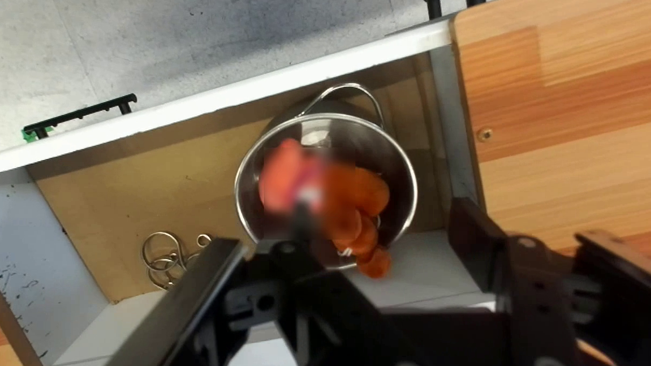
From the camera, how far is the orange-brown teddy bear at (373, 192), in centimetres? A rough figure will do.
26 centimetres
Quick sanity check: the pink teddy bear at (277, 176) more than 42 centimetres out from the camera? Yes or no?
no
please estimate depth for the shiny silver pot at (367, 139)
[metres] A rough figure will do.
0.26 metres
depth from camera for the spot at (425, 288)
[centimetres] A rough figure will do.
26 centimetres
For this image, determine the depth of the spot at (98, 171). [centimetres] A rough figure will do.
32 centimetres
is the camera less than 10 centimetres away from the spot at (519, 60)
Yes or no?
no
